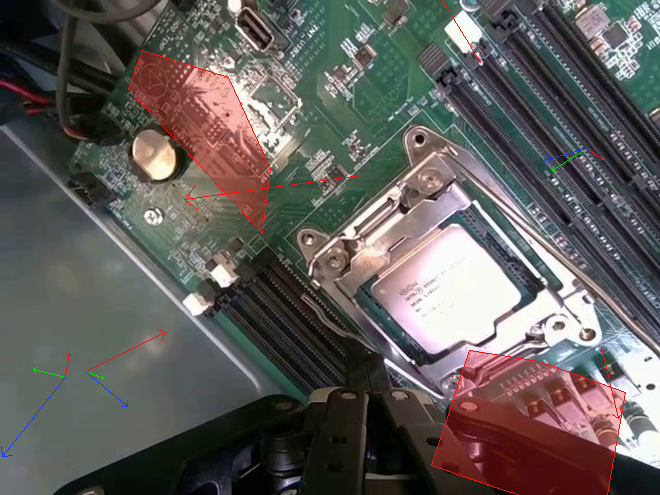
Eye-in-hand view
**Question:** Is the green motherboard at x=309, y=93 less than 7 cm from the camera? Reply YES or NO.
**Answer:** NO.

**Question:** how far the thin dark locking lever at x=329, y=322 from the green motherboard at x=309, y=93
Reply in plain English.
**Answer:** Roughly 9.0 cm in a straight line.

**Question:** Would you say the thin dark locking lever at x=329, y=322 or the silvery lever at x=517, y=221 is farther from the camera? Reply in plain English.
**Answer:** The thin dark locking lever.

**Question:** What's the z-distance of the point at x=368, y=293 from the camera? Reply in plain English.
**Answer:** The camera is 15.9 cm from the point at x=368, y=293.

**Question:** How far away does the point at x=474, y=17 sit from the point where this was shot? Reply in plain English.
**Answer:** I'd estimate 10.9 cm.

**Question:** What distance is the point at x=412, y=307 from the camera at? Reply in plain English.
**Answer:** Looks like 15.2 cm.

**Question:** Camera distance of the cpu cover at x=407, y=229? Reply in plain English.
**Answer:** 14.2 cm, roughly.

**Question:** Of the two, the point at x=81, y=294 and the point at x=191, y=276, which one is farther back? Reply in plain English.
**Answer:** It's the point at x=191, y=276.

